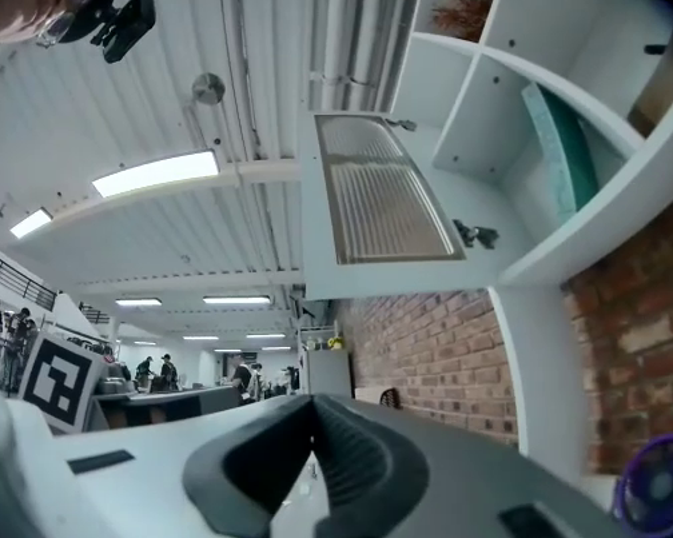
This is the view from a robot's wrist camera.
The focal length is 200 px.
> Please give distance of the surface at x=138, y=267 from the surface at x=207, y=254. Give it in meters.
approx 1.50 m
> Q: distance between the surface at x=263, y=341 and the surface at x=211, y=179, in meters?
Close to 4.30 m.
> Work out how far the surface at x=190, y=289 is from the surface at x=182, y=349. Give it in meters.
It comes to 3.02 m.
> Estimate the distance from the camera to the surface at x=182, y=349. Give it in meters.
Maybe 4.47 m.
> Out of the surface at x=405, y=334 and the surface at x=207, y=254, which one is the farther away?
The more distant is the surface at x=207, y=254.
